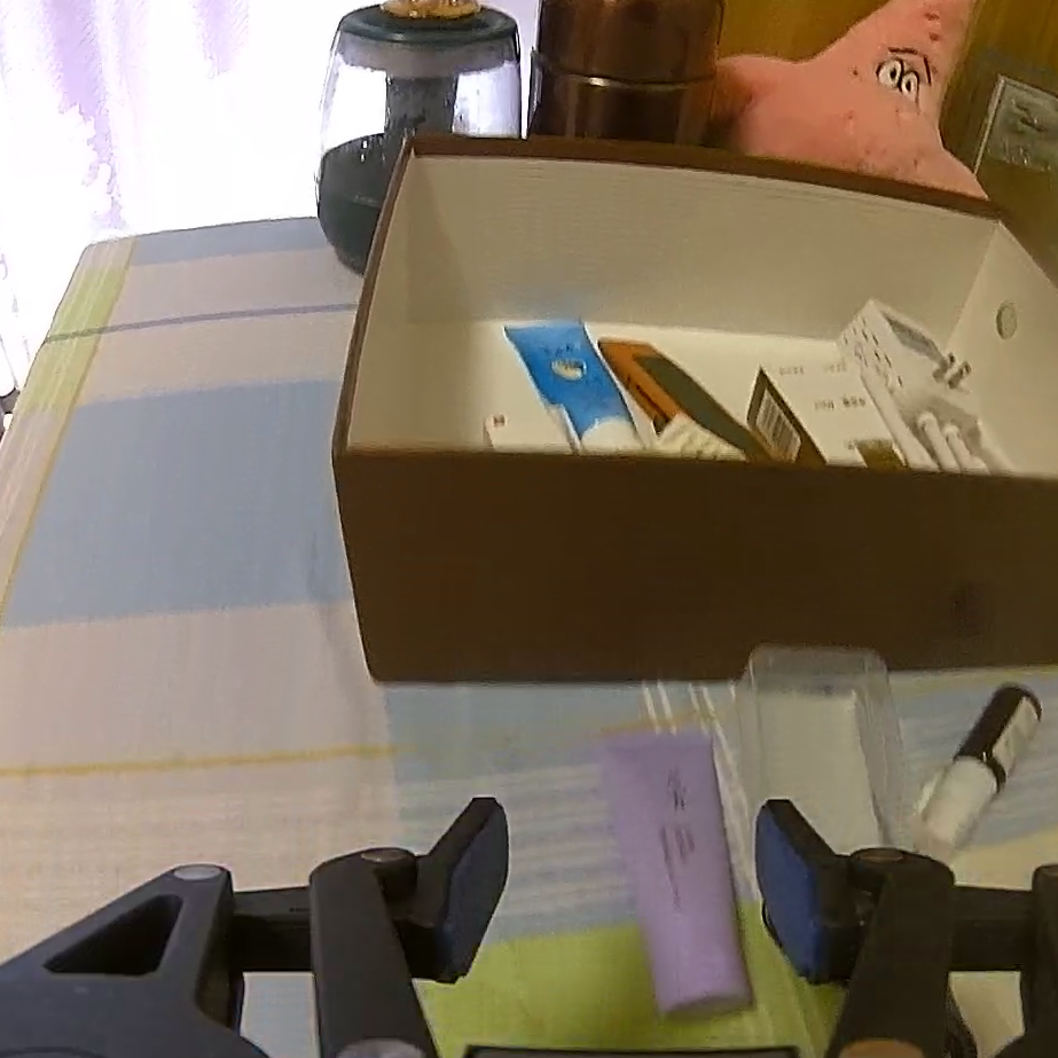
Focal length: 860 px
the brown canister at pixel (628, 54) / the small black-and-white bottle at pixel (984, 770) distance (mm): 404
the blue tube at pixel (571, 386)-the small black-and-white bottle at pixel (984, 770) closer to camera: small black-and-white bottle
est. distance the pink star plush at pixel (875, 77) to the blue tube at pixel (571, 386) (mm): 309
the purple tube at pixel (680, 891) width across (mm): 35
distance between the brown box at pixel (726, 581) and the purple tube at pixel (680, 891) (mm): 104
